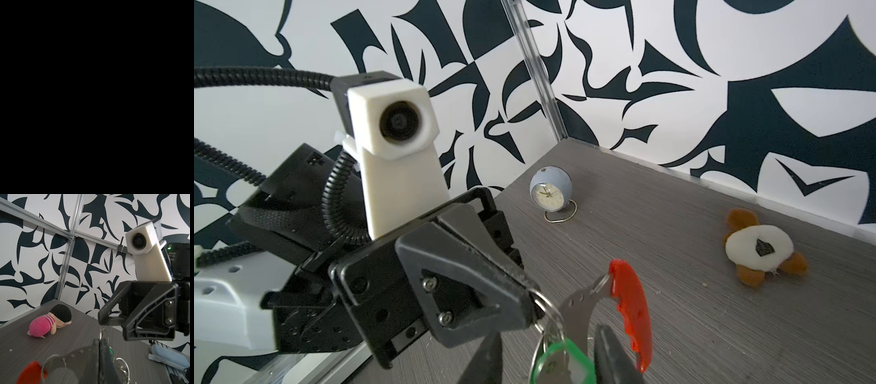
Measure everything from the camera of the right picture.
(1) what depth is the keys located at (x=563, y=373) at
(Unit: cm) A rough figure will do. Just the number.
Solution: 11
